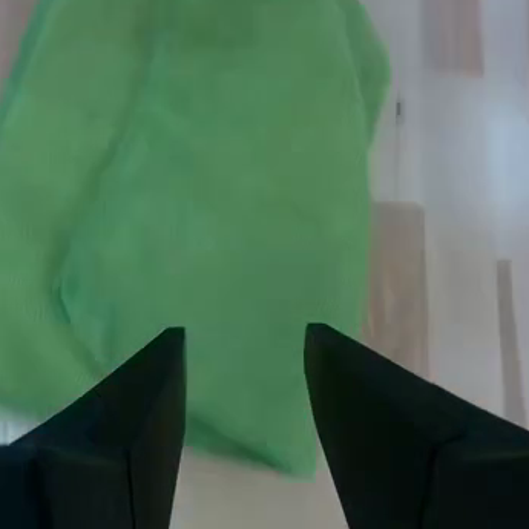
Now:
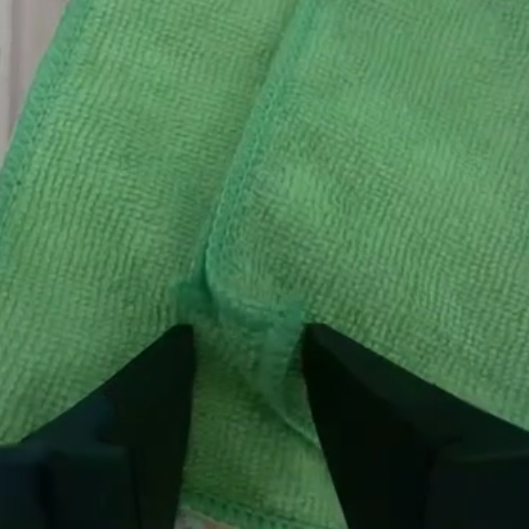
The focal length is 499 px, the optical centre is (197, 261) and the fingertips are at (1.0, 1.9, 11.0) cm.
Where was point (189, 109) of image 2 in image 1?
[70, 170]
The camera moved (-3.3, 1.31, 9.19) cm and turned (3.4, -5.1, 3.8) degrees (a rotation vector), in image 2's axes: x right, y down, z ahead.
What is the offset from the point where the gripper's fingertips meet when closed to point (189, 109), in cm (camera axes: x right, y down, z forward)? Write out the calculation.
In image 1: (70, 170)
Lens distortion: small
Corrected for the turn = (70, 170) rotated by (-3.4, 5.1, -3.8) degrees = (113, 209)
Parallax in y = 209 - 109 = 100 px
Pixels from centre = 209 - 261 = -52 px
Depth = (focal length * move down - pixels from centre * move ahead) / parallax = (499 * 1.31 - (-52) * 9.19) / 100 = (653.69 - (-477.88)) / 100 = 1131.57 / 100 = 11.3 cm
Right of the camera = (x - centre x) * depth / focal length = (189 - 197) * 11.3 / 499 = -0.2 cm
Down from the camera = (y - centre y) * depth / focal length = (109 - 261) * 11.3 / 499 = -3.4 cm
From the fingertips = (right, down, depth) - fingertips = (-0.2, -3.4, 11.3) - (1.0, 1.9, 11.0) = (-1.2, -5.3, 0.3) cm
Between the fingers? no
